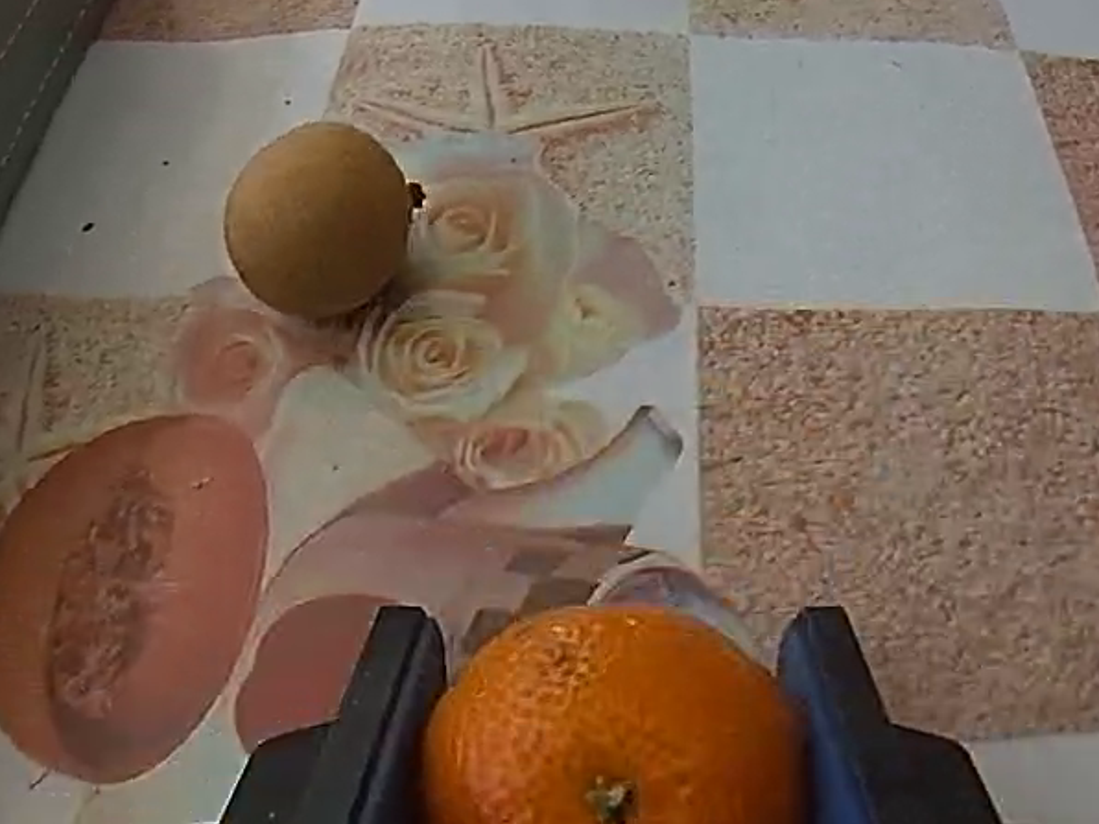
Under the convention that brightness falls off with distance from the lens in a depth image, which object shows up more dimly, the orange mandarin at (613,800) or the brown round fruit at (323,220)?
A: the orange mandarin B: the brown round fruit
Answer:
B
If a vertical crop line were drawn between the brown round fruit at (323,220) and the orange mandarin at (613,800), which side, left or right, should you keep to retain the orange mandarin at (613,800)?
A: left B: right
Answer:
B
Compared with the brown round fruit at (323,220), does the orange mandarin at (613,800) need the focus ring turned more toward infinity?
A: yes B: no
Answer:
B
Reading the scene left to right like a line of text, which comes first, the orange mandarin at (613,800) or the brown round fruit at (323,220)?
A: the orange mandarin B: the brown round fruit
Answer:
B
